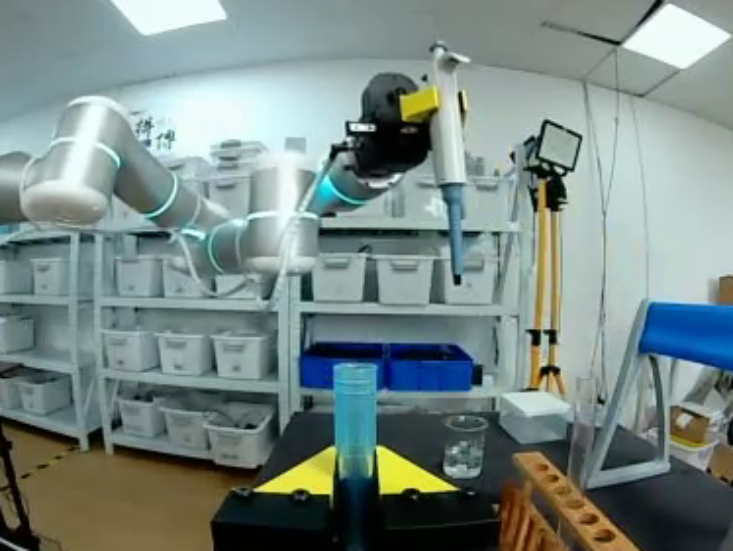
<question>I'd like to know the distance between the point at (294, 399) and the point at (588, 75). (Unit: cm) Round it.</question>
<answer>298 centimetres</answer>
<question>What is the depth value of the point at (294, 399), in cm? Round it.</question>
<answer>200 centimetres</answer>
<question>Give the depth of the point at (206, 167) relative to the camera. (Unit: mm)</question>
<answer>2108 millimetres</answer>
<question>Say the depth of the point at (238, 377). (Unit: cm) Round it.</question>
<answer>205 centimetres</answer>
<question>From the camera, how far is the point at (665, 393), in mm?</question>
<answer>472 millimetres</answer>
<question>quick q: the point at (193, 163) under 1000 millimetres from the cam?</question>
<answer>no</answer>
